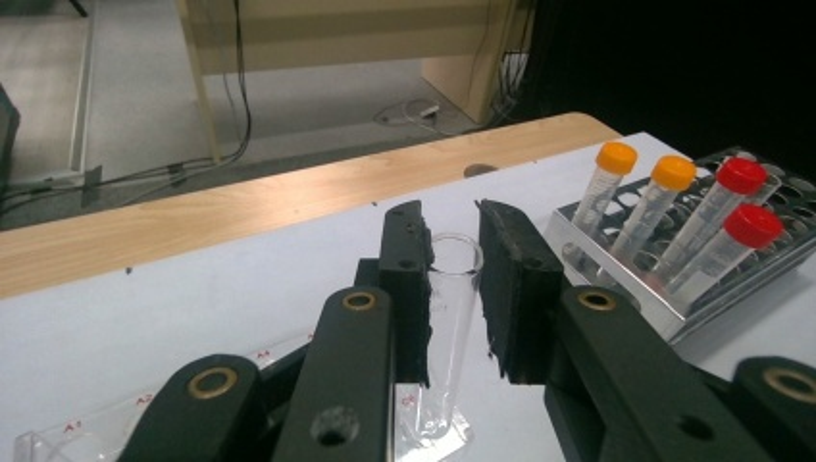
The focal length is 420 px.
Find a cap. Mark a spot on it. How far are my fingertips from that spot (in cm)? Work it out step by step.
Where the fingertips would meet: pixel (444, 238), depth ≈ 11.2 cm
Cap: pixel (751, 226), depth ≈ 19.5 cm
Ahead = object depth − fingertip depth = 19.5 − 11.2 = 8.3 cm
Right of the fingertips ≈ 15.2 cm
Down from the fingertips ≈ -0.4 cm
Straight-line distance = √(ahead² + right² + down²) = √(8.3² + 15.2² + (-0.4)²) = 17.3 cm
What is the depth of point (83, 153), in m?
1.52
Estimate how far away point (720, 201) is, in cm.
24.1
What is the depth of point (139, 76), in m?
2.02
